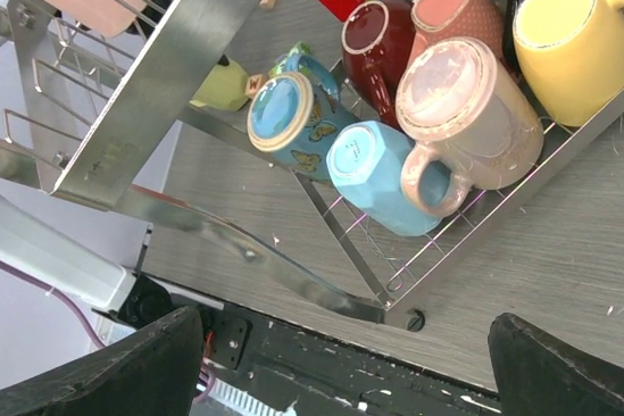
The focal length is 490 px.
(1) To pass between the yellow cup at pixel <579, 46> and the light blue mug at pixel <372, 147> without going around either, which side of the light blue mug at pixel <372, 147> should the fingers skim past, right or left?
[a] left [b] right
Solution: b
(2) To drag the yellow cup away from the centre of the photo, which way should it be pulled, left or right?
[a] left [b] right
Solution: b
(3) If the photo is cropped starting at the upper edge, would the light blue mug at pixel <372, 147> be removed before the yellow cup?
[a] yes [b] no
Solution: b
